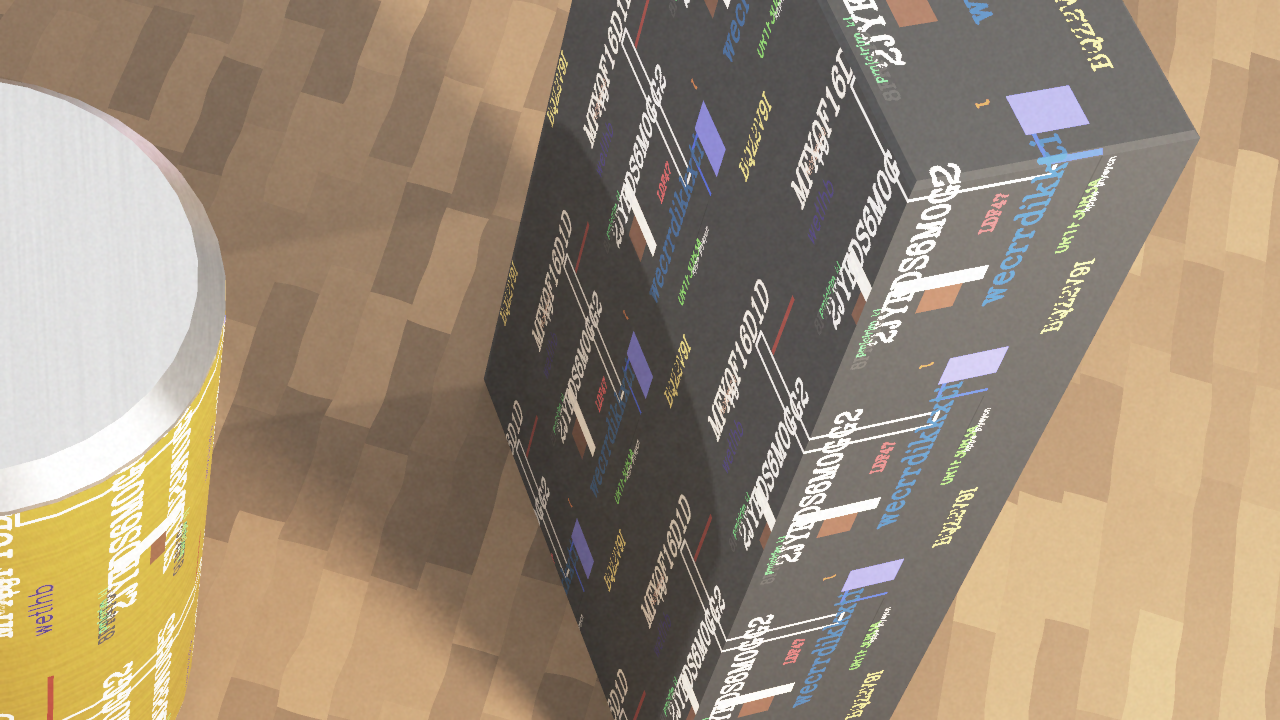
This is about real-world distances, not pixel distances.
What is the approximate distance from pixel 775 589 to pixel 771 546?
1.4 cm

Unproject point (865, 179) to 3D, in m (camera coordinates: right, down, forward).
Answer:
(0.028, -0.022, 0.345)

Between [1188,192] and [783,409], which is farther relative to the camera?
[1188,192]

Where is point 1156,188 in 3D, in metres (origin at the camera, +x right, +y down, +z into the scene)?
(0.065, -0.022, 0.353)

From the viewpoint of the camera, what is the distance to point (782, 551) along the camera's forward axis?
403 mm

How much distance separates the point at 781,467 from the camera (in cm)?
38.8

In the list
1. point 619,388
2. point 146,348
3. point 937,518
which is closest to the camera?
point 146,348

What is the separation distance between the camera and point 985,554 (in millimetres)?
515

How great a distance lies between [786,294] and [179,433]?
84 mm

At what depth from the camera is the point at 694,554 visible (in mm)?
428

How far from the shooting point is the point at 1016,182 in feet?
1.12

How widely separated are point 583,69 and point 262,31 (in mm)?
140

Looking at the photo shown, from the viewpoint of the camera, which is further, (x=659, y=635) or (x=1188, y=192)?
(x=1188, y=192)

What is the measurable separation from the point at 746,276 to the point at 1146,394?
177 millimetres

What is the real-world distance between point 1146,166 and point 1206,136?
0.24 meters

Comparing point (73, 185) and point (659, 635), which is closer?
point (73, 185)

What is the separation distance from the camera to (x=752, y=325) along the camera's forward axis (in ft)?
1.27

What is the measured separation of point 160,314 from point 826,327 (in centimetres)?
9.0

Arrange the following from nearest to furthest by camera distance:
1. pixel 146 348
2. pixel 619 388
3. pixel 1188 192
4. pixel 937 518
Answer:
1. pixel 146 348
2. pixel 937 518
3. pixel 619 388
4. pixel 1188 192

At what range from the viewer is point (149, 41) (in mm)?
549

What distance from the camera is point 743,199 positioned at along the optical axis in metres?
0.38

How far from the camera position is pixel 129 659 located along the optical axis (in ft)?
1.37

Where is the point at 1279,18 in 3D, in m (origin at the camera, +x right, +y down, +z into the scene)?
(0.138, -0.074, 0.608)
